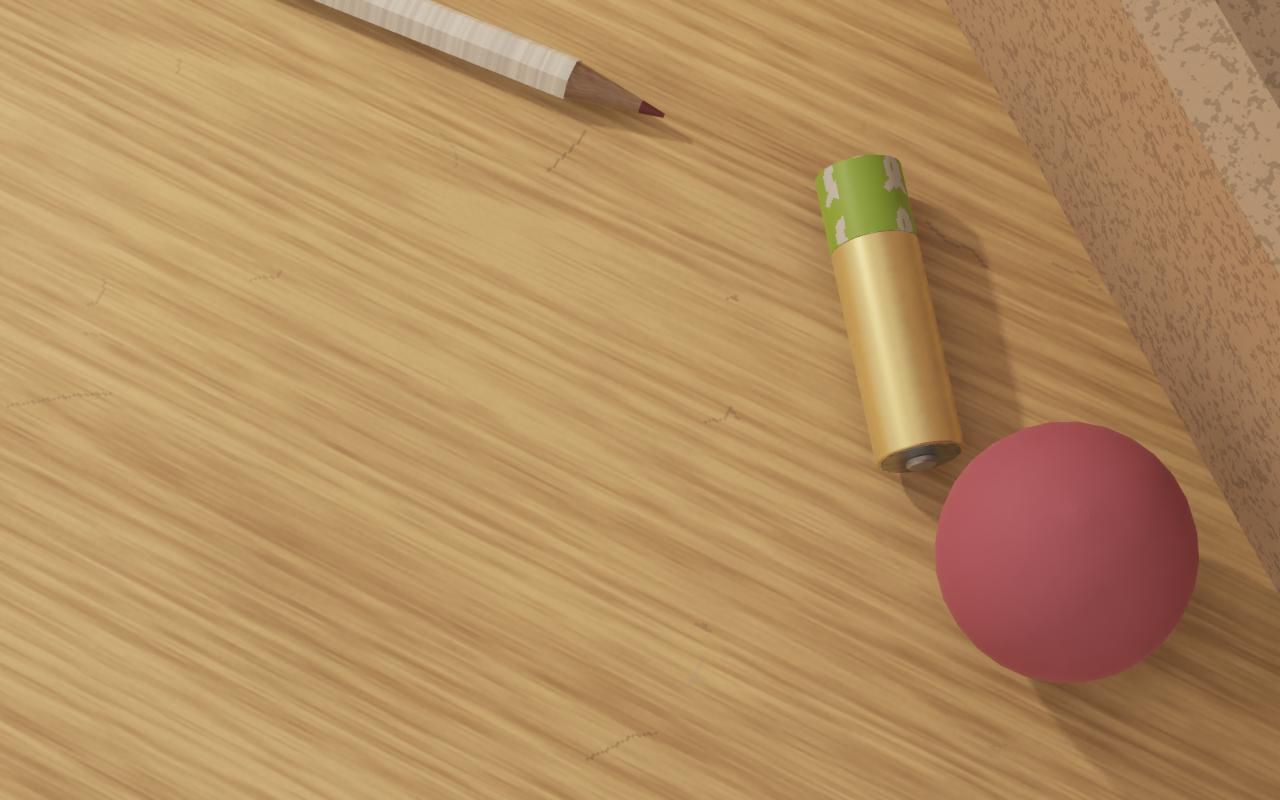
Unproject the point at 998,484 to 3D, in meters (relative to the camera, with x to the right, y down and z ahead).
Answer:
(0.053, 0.013, 0.472)

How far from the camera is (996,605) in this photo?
0.470 meters

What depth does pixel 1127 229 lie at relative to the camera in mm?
496

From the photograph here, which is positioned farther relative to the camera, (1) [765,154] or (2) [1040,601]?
(1) [765,154]

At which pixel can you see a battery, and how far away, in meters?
(889, 314), 0.503 meters

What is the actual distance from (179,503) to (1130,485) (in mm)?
151

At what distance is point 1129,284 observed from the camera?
1.664 feet

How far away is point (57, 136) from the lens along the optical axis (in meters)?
0.529

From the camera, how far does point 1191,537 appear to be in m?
0.476

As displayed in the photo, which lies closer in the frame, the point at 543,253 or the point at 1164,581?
the point at 1164,581

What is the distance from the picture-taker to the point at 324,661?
500mm

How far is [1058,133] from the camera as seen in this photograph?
1.668 ft

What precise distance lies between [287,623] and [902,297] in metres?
0.110

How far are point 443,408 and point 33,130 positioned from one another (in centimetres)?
8.5

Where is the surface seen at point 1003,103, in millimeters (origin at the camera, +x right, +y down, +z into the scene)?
(61, -49, 530)

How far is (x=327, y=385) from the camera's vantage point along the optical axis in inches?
20.27

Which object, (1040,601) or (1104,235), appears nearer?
(1040,601)
